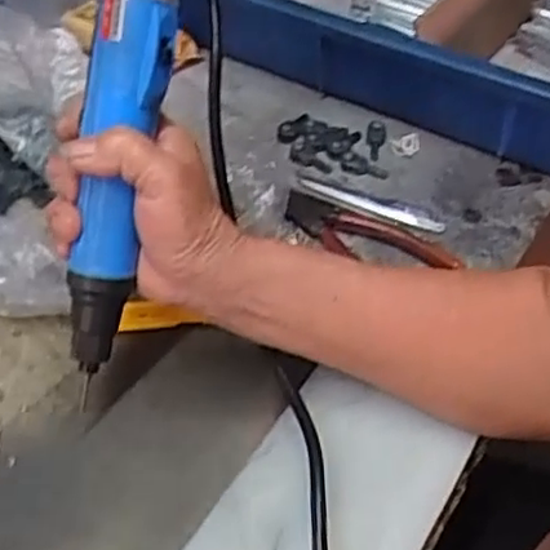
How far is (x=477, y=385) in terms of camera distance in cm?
39.7

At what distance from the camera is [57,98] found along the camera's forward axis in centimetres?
52.1

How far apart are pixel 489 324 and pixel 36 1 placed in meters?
0.51

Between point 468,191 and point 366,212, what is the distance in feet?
0.24

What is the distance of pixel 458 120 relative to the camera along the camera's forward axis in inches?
22.16

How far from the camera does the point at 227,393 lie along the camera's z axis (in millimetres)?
448

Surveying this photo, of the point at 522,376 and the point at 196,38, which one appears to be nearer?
the point at 522,376

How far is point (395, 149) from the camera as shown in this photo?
57.4 cm

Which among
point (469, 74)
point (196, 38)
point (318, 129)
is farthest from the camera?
point (196, 38)

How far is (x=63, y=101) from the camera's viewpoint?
52.1 cm

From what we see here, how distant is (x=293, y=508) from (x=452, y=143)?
294 mm

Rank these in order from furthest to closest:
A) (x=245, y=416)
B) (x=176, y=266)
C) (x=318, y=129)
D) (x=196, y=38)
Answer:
1. (x=196, y=38)
2. (x=318, y=129)
3. (x=245, y=416)
4. (x=176, y=266)

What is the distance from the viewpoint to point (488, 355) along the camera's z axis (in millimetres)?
390

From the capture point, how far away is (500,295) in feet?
1.31

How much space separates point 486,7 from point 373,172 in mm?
161

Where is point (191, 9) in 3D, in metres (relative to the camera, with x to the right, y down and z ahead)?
(-0.064, -0.203, 0.619)

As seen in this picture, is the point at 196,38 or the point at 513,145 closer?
the point at 513,145

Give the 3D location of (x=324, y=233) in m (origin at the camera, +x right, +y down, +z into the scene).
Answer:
(0.032, -0.027, 0.521)

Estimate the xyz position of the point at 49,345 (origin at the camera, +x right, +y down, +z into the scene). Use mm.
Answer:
(-130, 40, 474)

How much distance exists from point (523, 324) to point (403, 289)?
2.30 inches

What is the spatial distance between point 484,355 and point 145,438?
0.581 ft

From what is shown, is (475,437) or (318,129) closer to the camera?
(475,437)

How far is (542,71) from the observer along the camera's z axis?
0.61m
